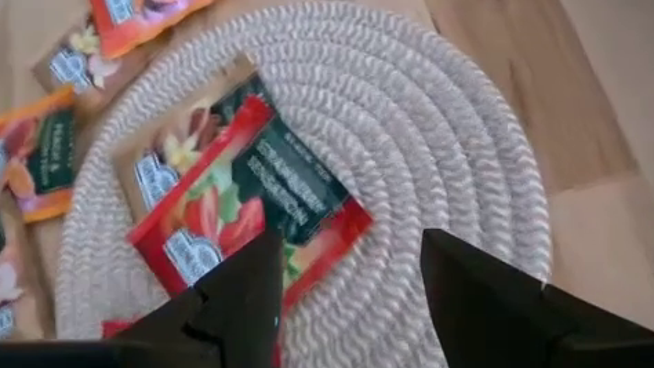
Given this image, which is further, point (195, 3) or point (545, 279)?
point (195, 3)

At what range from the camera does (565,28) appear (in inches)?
6.18

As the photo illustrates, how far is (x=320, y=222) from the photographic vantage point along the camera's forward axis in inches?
5.98

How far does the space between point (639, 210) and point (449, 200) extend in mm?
56

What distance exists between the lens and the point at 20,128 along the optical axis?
0.228m

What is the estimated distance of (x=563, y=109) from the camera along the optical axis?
15.1 cm

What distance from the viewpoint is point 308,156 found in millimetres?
158

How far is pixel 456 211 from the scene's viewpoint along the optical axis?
0.147 metres

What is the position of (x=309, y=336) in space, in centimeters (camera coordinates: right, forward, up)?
(-0.6, 15.1, -5.1)

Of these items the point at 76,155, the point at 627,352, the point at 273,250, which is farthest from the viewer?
the point at 76,155

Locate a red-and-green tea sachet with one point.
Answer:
(251, 207)

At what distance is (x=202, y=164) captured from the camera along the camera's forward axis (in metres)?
0.172

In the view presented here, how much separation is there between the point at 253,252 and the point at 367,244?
7.0cm

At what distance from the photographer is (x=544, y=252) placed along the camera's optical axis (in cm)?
13.7

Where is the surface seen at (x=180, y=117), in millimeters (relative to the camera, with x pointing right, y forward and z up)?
(-62, 186, 28)

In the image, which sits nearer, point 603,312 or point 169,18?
point 603,312

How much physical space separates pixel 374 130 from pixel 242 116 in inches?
2.02

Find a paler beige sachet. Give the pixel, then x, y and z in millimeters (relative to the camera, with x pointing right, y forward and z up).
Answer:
[188, 138], at (-56, 180, 19)

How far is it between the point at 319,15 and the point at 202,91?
5.9 cm
